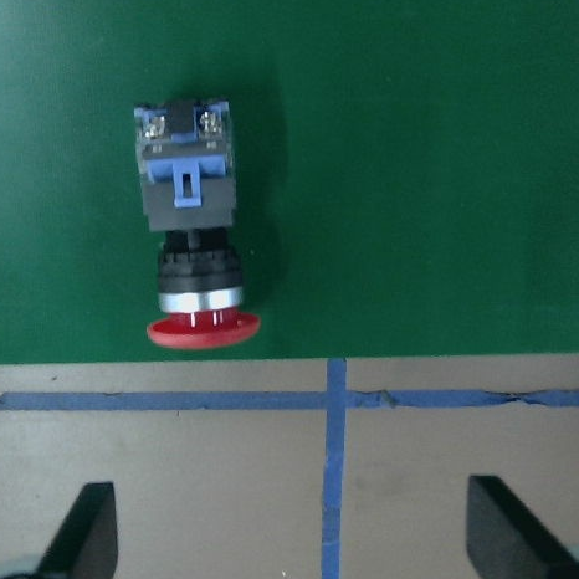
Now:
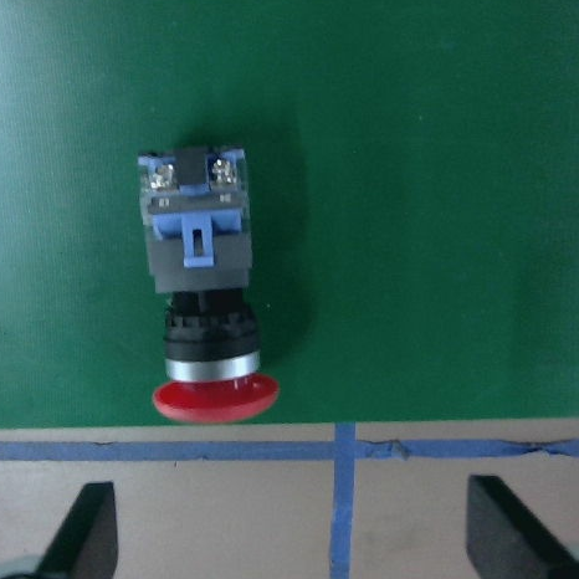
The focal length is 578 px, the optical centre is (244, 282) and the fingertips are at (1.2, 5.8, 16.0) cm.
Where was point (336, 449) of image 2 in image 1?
[328, 399]
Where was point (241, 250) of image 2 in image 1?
[226, 192]
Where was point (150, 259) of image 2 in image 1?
[144, 200]
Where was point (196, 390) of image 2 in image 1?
[185, 319]
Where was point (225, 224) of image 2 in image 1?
[211, 169]
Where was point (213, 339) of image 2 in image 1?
[200, 273]
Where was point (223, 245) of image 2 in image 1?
[209, 187]
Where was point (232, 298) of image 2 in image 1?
[218, 237]
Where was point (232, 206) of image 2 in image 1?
[218, 153]
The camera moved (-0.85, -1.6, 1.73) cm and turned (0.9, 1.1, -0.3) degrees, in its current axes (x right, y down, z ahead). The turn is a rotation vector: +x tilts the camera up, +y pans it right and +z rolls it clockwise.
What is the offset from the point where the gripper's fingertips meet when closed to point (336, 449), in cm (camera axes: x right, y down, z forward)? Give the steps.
Same point in image 1: (328, 399)
Lens distortion: small
Without the rotation = (328, 399) rotated by (-0.9, -1.1, 0.3) degrees = (316, 409)
Shift in y = 409 - 449 = -40 px
Pixels from centre = 409 - 282 = 127 px
Depth = (focal length * move down - pixels from centre * move ahead) / shift = (578 * (-1.6) - 127 * 1.73) / (-40) = (-924.8 - 219.71) / (-40) = -1144.51 / (-40) = 28.6 cm
Right of the camera = (x - centre x) * depth / focal length = (336 - 244) * 28.6 / 578 = 4.6 cm
Down from the camera = (y - centre y) * depth / focal length = (449 - 282) * 28.6 / 578 = 8.3 cm
From the fingertips = (right, down, depth) - fingertips = (4.6, 8.3, 28.6) - (1.2, 5.8, 16.0) = (3.4, 2.5, 12.6) cm
Between the fingers? no
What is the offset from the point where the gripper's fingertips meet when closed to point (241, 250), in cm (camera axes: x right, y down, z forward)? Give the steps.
Same point in image 1: (226, 192)
Lens distortion: small
Without the rotation = (226, 192) rotated by (-0.9, -1.1, 0.3) degrees = (215, 201)
Shift in y = 201 - 250 = -49 px
Pixels from centre = 201 - 282 = -81 px
Depth = (focal length * move down - pixels from centre * move ahead) / shift = (578 * (-1.6) - (-81) * 1.73) / (-49) = (-924.8 - (-140.13)) / (-49) = -784.67 / (-49) = 16.0 cm
Right of the camera = (x - centre x) * depth / focal length = (241 - 244) * 16.0 / 578 = -0.1 cm
Down from the camera = (y - centre y) * depth / focal length = (250 - 282) * 16.0 / 578 = -0.9 cm
From the fingertips = (right, down, depth) - fingertips = (-0.1, -0.9, 16.0) - (1.2, 5.8, 16.0) = (-1.3, -6.7, 0.0) cm
Between the fingers? no
